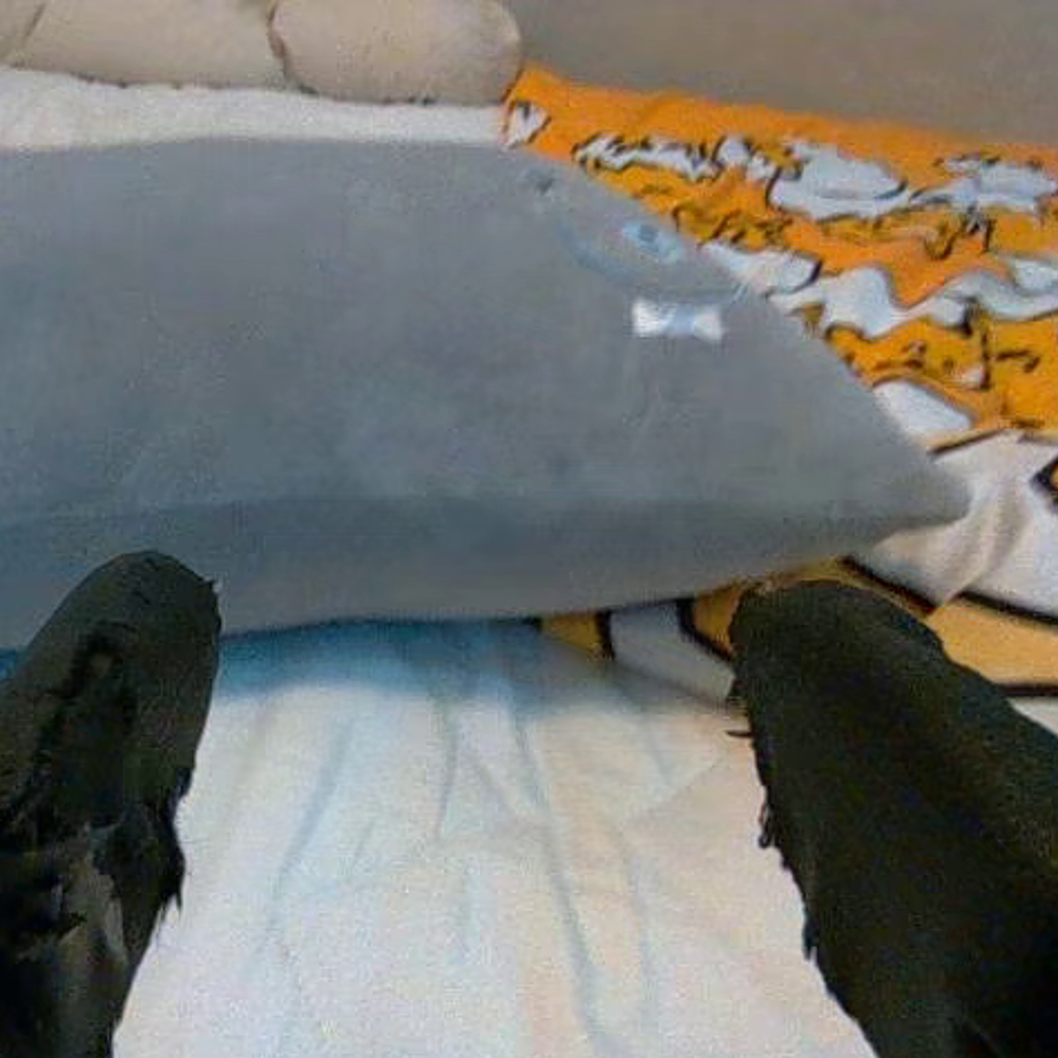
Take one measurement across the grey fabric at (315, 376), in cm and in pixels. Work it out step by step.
Real size ≈ 16.0 cm
Opposite edges: (300, 144), (331, 616)
Size in the image = sqrt((331 - 300)^2 + (616 - 144)^2) = 473 px
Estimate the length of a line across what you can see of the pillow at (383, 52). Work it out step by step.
Real size ≈ 26.0 cm
Opposite edges: (282, 52), (521, 52)
Size in the image = 521 - 282 = 239 px
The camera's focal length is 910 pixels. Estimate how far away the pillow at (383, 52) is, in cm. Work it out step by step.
Distance = focal length * real size / size in the image = 910 * 26.0 / 239 = 99.0 cm
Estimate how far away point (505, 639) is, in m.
0.340
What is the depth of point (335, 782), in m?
0.283
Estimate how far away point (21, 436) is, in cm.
23.8
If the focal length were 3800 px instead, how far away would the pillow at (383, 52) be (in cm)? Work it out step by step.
Distance = focal length * real size / size in the image = 3800 * 26.0 / 239 = 413.4 cm
